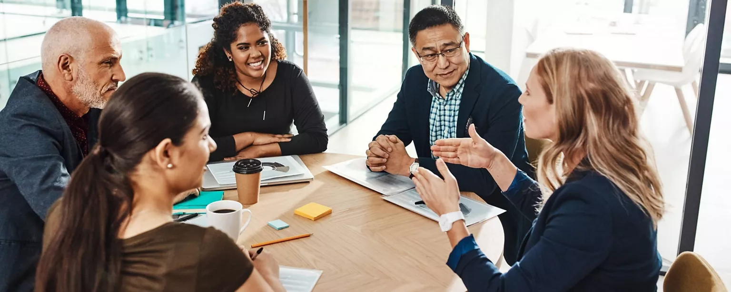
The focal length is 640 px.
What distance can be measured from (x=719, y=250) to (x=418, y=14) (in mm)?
2158

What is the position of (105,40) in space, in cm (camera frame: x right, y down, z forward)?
(-77, -31, 188)

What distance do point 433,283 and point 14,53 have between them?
6.22 feet

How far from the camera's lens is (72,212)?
1.04 meters

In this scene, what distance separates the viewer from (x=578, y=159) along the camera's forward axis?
4.85 feet

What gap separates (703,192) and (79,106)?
3.22 metres

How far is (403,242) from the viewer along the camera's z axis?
5.50 feet

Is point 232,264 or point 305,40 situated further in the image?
point 305,40

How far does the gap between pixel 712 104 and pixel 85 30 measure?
9.18 feet

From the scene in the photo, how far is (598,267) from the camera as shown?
4.50ft

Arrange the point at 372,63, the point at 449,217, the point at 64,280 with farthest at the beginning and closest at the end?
the point at 372,63 → the point at 449,217 → the point at 64,280

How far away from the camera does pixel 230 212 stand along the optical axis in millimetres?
1612

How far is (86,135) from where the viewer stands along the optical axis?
75.6 inches

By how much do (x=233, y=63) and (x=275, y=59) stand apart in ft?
0.65

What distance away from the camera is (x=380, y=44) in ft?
18.7

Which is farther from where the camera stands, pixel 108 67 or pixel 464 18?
pixel 464 18

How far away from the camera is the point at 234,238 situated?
1632 mm

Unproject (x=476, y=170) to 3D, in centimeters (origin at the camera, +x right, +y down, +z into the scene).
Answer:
(37, 8, 215)

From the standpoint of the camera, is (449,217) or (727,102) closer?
(449,217)

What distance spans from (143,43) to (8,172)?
64.1 inches

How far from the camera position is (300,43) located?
484 cm

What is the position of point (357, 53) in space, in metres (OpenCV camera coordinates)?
(-0.07, -0.78, 5.41)

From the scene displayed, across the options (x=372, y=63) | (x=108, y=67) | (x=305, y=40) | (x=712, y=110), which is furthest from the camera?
(x=372, y=63)
